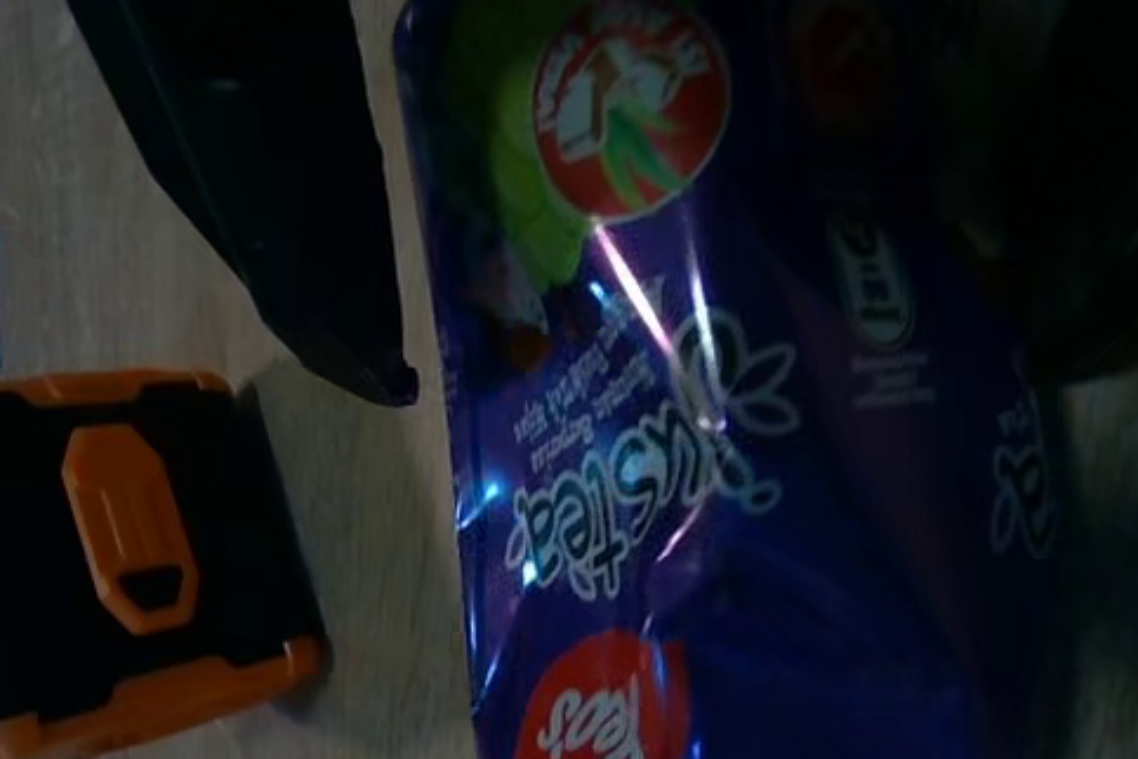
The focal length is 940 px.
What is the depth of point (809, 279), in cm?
7.5
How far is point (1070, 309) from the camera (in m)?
0.081
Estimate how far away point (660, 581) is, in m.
0.077
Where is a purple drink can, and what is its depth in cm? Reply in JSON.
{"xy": [755, 498], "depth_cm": 7.2}
